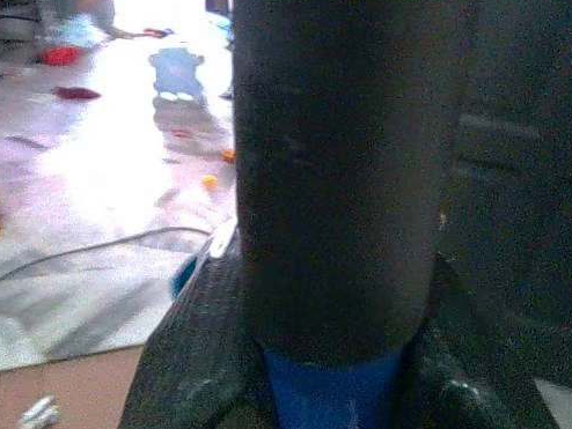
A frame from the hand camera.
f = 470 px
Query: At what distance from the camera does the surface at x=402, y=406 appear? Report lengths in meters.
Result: 0.066 m
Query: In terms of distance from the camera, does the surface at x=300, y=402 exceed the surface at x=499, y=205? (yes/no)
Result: No
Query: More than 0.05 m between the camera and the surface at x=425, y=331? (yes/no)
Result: Yes
